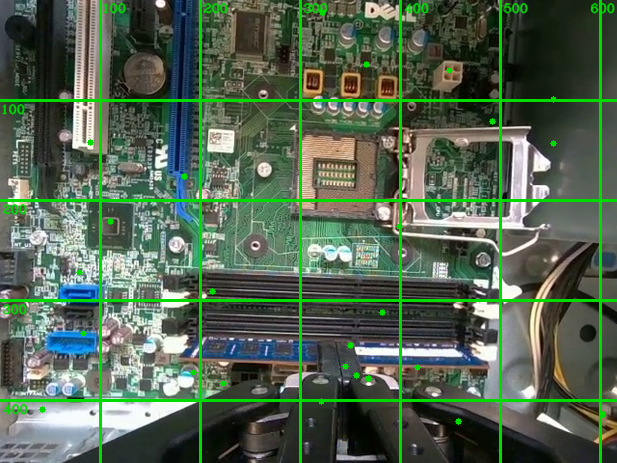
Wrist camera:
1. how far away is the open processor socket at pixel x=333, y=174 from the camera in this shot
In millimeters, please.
Around 192mm
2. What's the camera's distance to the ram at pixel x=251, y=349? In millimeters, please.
Around 176mm
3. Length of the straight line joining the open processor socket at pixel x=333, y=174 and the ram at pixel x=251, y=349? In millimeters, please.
Around 94mm
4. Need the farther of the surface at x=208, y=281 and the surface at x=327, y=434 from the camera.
The surface at x=208, y=281
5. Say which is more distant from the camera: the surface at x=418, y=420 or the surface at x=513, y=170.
The surface at x=513, y=170
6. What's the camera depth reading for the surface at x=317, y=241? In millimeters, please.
Around 195mm
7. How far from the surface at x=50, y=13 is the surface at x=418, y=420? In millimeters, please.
Around 222mm
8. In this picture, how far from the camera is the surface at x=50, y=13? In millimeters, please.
Around 174mm
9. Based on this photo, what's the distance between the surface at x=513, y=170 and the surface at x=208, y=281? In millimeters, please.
Around 154mm
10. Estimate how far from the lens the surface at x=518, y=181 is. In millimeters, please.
Around 175mm
